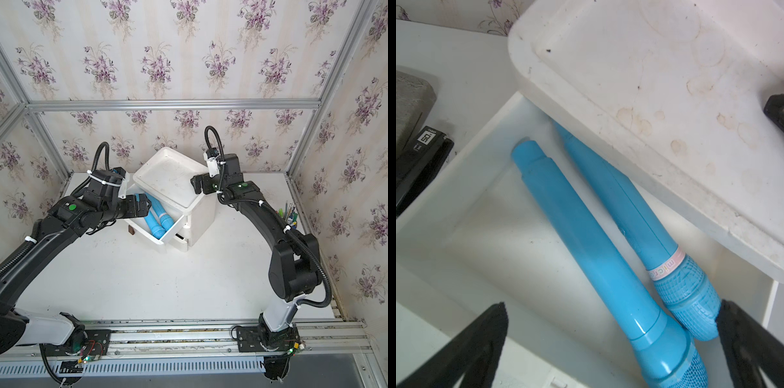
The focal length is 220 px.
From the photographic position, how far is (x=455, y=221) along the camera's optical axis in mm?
178

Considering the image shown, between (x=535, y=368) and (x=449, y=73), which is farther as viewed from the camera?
(x=449, y=73)

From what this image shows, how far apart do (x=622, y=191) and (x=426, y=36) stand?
44.7cm

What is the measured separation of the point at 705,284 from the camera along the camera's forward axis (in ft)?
0.555

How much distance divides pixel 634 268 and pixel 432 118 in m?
0.375

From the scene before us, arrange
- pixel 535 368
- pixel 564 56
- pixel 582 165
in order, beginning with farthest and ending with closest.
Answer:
1. pixel 582 165
2. pixel 564 56
3. pixel 535 368

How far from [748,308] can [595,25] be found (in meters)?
0.243

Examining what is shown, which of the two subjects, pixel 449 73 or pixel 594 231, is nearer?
pixel 594 231

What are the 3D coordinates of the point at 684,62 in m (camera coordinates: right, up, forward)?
(0.081, 0.105, 0.176)

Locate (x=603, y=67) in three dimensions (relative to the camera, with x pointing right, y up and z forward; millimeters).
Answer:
(11, 87, 158)

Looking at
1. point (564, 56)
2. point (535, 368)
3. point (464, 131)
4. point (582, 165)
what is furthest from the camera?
point (464, 131)

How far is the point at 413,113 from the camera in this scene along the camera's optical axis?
13.18 inches

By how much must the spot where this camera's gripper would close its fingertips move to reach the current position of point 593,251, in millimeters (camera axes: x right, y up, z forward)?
(-7, 7, 78)

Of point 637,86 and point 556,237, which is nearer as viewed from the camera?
point 637,86

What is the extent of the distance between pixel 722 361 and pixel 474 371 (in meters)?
0.172

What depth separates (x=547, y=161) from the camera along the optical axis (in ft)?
0.611

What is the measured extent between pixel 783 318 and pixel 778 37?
0.478 meters

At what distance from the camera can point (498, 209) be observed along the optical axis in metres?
0.196

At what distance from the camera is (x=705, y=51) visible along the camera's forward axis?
18.4cm

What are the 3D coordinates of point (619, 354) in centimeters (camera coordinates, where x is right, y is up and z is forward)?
(2.6, -13.0, 18.9)

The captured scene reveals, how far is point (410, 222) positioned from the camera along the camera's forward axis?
133 millimetres

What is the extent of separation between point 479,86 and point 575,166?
0.297 m

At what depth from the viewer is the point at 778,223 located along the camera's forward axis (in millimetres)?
155

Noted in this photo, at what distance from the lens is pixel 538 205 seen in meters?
0.185

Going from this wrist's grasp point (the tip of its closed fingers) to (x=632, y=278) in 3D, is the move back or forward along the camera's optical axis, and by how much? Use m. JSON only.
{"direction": "forward", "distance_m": 0.077}

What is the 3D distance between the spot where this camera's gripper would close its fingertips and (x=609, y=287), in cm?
7.6

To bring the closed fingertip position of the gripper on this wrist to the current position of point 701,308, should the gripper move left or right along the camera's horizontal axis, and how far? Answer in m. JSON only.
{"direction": "right", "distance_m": 0.077}
